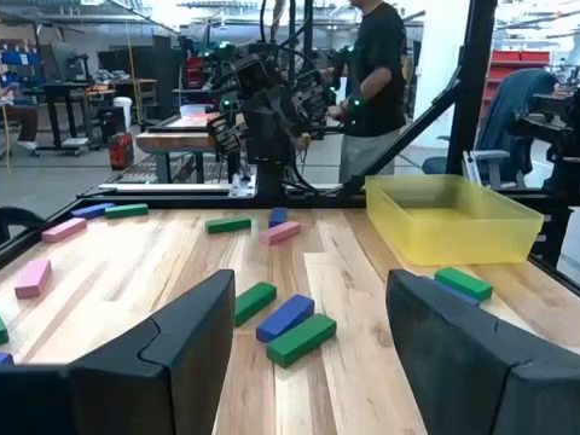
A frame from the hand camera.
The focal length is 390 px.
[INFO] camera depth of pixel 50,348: 14in
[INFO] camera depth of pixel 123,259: 21in
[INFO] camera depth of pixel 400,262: 21in
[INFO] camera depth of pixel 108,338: 15in
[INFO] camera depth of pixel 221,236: 25in
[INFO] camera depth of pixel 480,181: 28in
